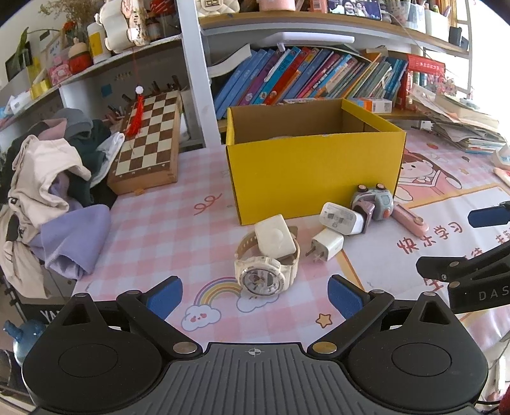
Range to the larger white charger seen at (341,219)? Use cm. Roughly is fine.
approx. 26 cm

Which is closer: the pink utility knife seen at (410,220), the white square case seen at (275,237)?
the white square case

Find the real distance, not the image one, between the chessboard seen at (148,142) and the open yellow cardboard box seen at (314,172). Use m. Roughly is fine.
approx. 0.36 m

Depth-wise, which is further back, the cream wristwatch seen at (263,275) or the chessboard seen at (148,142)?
the chessboard

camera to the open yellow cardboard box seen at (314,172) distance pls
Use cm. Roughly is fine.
approx. 28 cm

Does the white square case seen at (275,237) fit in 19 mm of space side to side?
no

